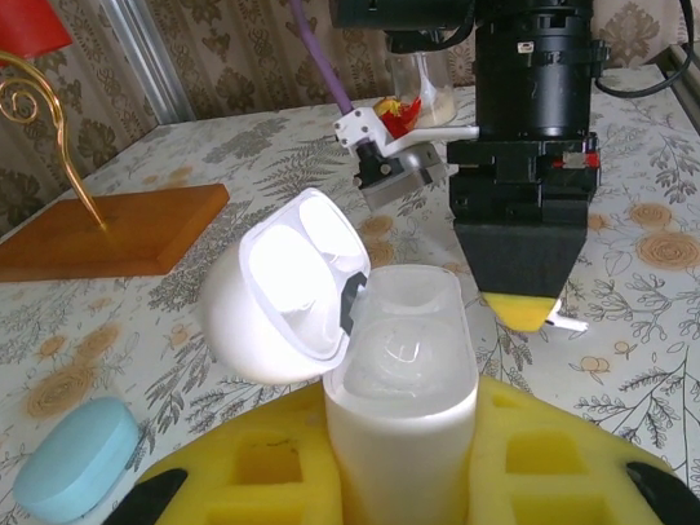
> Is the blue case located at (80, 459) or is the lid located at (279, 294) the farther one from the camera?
The blue case
